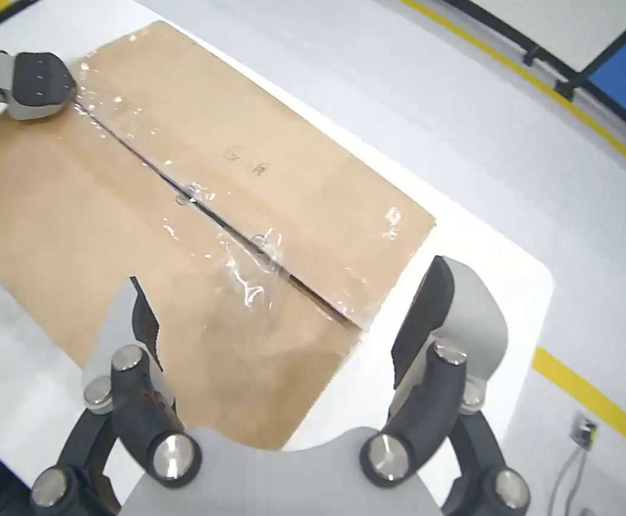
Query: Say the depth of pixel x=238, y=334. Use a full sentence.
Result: Pixel x=238, y=334 lies at roughly 17.4 cm from the camera.
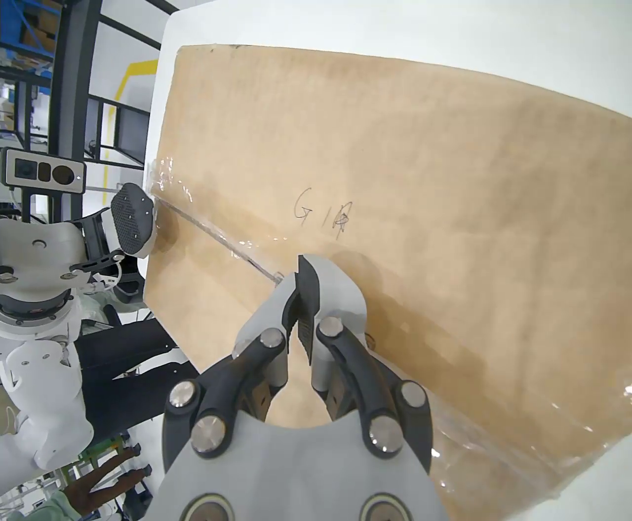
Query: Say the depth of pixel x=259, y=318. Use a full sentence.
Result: Pixel x=259, y=318 lies at roughly 9.5 cm from the camera.
